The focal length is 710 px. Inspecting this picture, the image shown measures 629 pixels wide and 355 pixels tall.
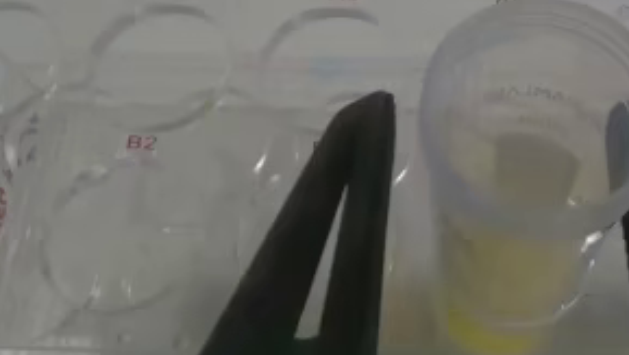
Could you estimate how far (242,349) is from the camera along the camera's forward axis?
3.18 inches

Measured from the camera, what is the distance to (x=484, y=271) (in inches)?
4.41

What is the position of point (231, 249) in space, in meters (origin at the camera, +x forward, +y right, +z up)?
(0.207, -0.022, -0.020)

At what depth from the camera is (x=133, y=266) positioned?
0.21 metres

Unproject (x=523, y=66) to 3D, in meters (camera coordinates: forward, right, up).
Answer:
(0.103, 0.031, 0.017)

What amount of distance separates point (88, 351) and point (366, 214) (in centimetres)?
13.8

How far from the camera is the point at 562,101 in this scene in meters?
0.10

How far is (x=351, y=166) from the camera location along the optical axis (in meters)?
0.11

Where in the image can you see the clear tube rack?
[79, 144]

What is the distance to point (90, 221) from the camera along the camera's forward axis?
8.57 inches

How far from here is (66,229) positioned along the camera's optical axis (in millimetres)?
220

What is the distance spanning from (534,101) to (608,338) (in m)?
0.10

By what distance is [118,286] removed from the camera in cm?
21.2

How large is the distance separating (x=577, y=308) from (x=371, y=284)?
12.2cm
